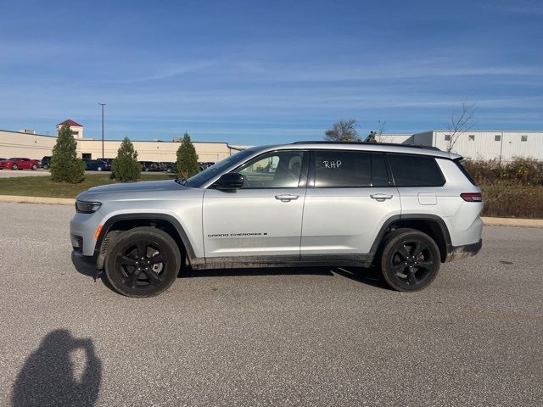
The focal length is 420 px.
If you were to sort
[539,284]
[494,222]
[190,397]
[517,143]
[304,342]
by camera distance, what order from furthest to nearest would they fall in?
1. [517,143]
2. [494,222]
3. [539,284]
4. [304,342]
5. [190,397]

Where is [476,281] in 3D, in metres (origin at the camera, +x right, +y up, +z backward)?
(2.88, -1.10, -5.96)

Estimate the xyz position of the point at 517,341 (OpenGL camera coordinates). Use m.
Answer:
(2.33, -1.31, -4.02)

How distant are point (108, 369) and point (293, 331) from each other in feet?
5.51

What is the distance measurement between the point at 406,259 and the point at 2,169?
50382 millimetres

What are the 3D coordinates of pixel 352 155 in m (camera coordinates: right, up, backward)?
(1.02, 0.60, -5.34)

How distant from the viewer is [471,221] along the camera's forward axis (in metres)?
5.44

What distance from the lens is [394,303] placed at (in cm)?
498

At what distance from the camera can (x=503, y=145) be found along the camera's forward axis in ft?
188

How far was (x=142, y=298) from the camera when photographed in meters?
4.89

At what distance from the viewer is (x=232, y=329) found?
13.5ft

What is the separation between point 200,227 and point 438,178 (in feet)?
10.1

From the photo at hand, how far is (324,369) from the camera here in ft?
11.2

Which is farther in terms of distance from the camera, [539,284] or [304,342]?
[539,284]

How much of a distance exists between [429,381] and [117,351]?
2.56 m

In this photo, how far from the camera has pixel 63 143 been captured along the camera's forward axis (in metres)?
20.9

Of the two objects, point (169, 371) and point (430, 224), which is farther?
point (430, 224)

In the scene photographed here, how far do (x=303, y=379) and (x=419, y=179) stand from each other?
321 cm

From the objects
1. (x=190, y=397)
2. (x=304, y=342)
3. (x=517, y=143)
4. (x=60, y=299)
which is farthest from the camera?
(x=517, y=143)

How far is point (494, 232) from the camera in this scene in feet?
34.2

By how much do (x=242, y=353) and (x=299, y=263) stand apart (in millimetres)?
1740

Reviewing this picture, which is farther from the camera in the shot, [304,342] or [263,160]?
[263,160]

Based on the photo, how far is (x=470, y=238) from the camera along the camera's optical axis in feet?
17.9
